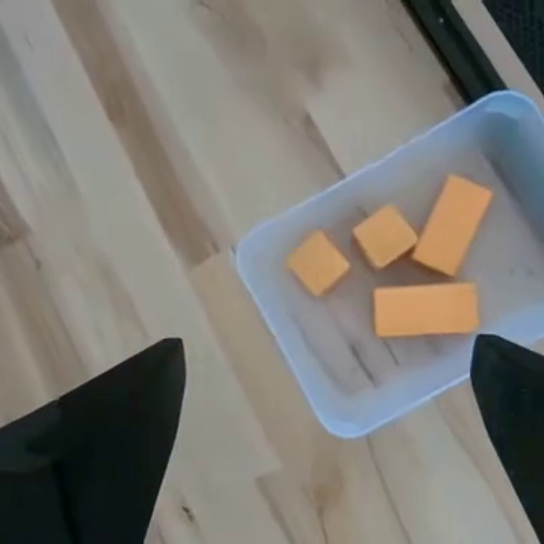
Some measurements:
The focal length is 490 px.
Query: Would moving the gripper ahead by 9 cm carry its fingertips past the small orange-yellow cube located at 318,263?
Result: No.
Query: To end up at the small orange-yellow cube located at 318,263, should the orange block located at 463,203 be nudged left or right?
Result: left
